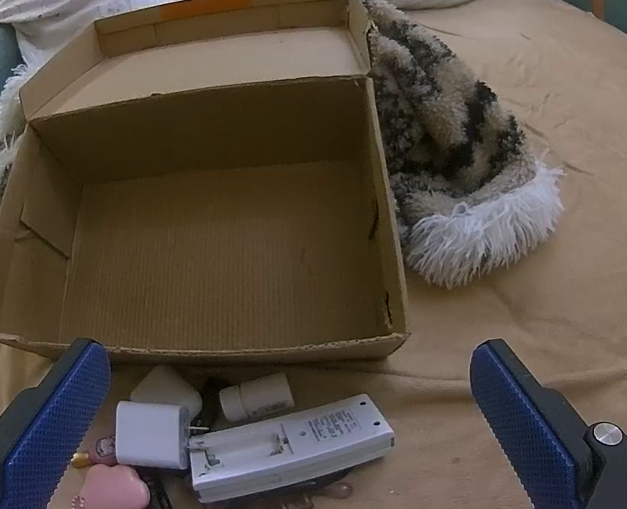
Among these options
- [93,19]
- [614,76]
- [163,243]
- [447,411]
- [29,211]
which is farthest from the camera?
[614,76]

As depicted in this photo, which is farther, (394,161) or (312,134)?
(394,161)

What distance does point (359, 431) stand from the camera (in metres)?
0.24

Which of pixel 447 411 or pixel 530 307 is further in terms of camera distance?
pixel 530 307

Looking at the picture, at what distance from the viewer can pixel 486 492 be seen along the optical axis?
22.3 cm

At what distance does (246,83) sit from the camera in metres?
0.28

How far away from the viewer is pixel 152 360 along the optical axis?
26.2 cm

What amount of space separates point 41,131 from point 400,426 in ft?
1.18

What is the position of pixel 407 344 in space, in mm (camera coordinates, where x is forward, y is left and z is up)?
(309, -69, -67)

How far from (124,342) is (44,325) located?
7.2 cm

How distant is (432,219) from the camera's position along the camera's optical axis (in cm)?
32.7

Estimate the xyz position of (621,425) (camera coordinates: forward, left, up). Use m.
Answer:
(0.227, -0.214, -0.123)

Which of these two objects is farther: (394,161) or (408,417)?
(394,161)

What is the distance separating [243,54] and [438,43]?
7.29 inches

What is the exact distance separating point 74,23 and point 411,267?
584 millimetres

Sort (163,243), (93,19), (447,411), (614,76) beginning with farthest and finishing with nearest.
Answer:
(614,76), (93,19), (163,243), (447,411)

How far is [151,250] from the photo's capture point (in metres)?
0.35

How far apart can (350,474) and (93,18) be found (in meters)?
0.64

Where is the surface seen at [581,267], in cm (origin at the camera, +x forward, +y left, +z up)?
(33.2, -23.8, -1.6)

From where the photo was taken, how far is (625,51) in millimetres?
719

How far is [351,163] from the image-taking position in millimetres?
373

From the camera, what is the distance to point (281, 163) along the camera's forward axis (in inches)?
14.71

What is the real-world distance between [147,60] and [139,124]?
10.8 centimetres
